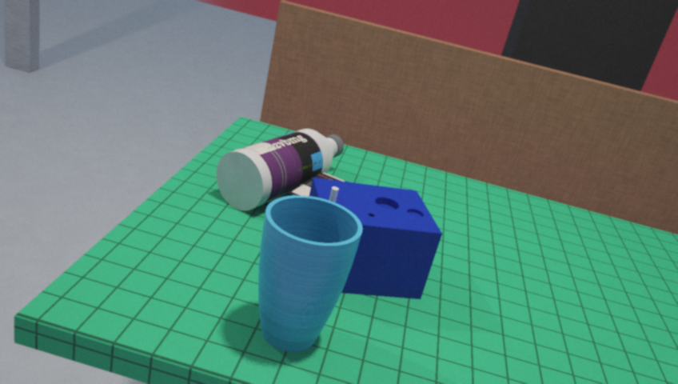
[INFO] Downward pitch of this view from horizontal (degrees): 25
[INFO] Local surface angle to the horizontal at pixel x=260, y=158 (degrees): 23
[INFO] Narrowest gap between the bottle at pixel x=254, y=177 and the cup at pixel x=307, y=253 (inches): 6.0
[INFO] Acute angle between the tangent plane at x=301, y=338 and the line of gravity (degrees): 14
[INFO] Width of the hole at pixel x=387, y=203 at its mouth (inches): 1.0
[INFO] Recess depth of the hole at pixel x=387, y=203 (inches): 0.3
